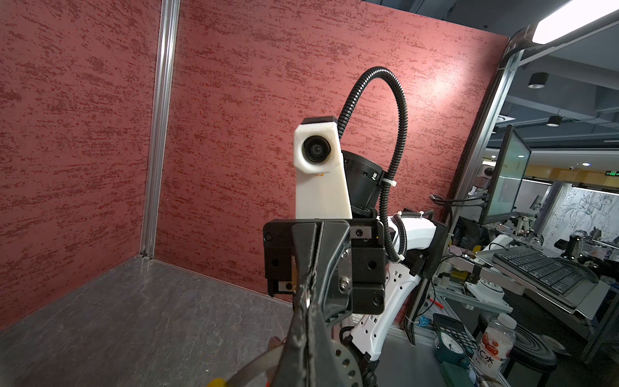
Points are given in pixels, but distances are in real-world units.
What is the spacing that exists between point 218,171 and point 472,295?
53.68 inches

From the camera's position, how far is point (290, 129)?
0.727 meters

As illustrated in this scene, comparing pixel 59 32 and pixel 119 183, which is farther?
pixel 119 183

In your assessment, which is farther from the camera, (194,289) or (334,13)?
(194,289)

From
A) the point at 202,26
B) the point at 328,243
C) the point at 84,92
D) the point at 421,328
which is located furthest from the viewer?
the point at 421,328

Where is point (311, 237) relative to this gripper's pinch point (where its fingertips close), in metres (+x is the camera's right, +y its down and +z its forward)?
(0.004, -0.021, 0.058)

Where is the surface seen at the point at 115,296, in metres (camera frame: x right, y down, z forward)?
(-0.541, 0.276, 0.612)

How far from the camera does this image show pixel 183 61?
72.3 centimetres

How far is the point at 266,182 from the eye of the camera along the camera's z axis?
76.8cm

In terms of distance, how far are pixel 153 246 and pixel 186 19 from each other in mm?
762

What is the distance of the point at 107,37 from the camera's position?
1.771 feet

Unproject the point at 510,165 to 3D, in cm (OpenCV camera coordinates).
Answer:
(53.6, -6.6, 57.1)

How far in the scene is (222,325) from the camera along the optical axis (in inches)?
24.29

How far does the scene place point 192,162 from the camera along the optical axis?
30.86 inches

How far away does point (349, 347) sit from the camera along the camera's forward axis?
47.4cm

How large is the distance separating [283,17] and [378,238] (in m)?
0.739

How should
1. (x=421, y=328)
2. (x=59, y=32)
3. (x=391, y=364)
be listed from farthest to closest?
(x=421, y=328) → (x=391, y=364) → (x=59, y=32)

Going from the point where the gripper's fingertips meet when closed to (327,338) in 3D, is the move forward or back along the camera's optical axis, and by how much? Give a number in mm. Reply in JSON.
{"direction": "back", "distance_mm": 20}

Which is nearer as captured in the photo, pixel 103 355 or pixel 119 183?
pixel 103 355

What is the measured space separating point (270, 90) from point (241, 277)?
25.60 inches

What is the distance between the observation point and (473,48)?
63.5cm

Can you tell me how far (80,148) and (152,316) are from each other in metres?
0.444

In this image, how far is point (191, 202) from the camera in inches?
31.97

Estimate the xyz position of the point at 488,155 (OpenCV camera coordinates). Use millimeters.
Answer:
(616, -116, 736)

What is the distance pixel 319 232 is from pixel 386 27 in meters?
0.723

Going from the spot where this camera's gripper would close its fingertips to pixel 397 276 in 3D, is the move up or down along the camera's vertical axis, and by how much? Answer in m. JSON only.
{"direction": "down", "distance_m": 0.119}

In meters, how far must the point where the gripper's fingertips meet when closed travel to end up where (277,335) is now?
0.643
